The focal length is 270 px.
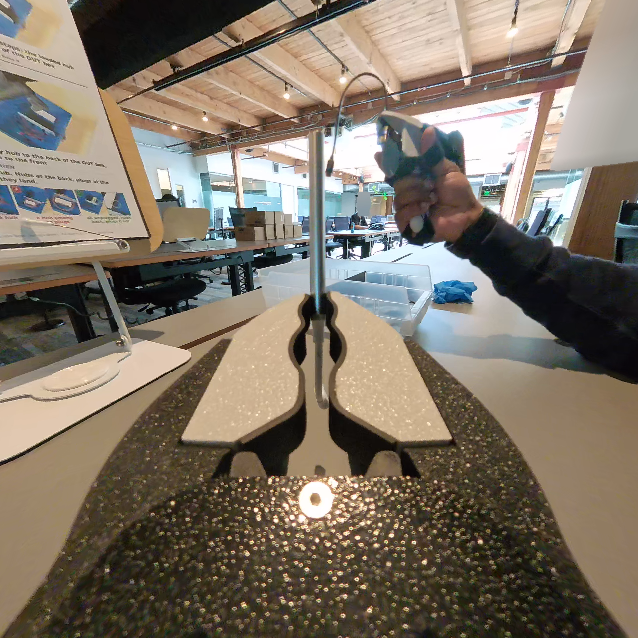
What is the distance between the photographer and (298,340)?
9.8 cm

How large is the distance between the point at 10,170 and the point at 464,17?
5347 mm

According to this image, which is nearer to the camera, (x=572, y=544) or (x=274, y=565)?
(x=274, y=565)

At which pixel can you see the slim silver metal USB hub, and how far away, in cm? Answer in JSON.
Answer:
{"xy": [317, 207], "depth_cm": 12.5}

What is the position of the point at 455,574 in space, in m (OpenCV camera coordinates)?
(0.021, 0.039, 0.041)

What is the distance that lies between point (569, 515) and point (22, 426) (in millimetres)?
471

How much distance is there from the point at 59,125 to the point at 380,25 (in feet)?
16.963

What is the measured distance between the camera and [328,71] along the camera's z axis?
4.799 metres

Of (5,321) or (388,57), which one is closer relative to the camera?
(5,321)

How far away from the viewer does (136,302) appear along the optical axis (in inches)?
77.78

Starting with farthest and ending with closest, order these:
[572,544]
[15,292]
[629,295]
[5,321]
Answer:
[5,321], [15,292], [629,295], [572,544]

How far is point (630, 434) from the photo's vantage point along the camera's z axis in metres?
0.255

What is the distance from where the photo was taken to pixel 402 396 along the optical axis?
7.3 centimetres

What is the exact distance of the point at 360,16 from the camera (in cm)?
349.0

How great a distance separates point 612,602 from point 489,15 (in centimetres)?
571.8

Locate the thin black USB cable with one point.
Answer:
(330,166)

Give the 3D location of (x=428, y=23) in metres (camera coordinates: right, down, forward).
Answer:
(1.490, -4.021, 3.642)

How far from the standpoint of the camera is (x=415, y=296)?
564 millimetres

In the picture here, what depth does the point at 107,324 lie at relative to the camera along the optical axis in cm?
260.9
